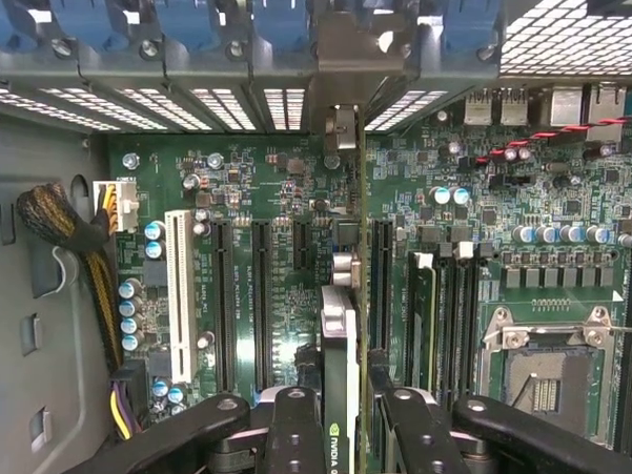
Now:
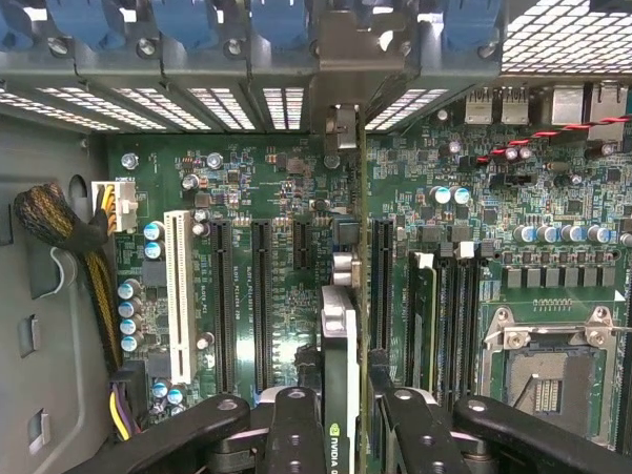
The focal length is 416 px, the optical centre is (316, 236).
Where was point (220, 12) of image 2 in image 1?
[222, 14]
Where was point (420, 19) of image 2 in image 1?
[419, 22]
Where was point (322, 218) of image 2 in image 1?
[322, 218]
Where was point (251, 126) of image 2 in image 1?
[252, 127]
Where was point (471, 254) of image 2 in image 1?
[470, 254]
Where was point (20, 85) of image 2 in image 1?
[24, 86]
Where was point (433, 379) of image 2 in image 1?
[432, 379]
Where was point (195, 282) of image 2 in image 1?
[195, 281]
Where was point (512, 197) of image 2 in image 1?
[511, 197]
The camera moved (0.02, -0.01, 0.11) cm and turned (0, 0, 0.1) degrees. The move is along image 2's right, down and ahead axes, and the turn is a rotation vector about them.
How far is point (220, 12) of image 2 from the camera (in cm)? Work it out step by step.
Match in image 1: (222, 14)
Lens distortion: small
Corrected for the turn = (222, 14) rotated by (0, 0, -0.1) degrees = (222, 14)
Parallax in x = 222 - 220 = 2 px, too small to triangulate
Depth by eye ≈ 9.4 cm
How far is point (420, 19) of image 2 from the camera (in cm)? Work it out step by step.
Match in image 1: (419, 22)
Lens distortion: small
Corrected for the turn = (419, 22) rotated by (0, 0, -0.1) degrees = (419, 22)
Parallax in y = 22 - 19 = 3 px, too small to triangulate
Depth by eye ≈ 9.8 cm
